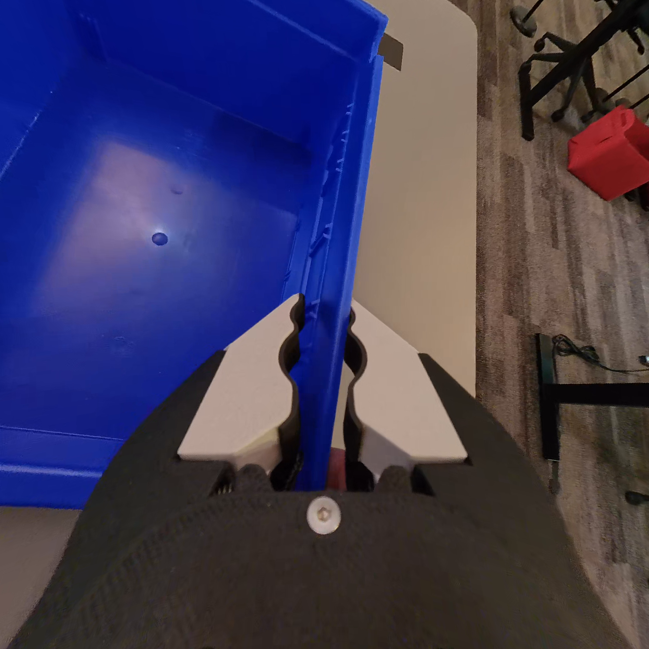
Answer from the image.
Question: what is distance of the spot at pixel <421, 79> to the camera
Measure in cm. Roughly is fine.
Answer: I'd estimate 34cm.

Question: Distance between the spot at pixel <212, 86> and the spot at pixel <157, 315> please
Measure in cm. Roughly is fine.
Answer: 18cm

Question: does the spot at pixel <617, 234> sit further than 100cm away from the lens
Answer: Yes

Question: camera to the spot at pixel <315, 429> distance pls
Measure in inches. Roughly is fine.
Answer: That's 4in.

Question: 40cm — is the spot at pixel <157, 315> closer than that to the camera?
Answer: Yes

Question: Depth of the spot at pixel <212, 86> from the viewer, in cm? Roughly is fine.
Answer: 22cm or so.

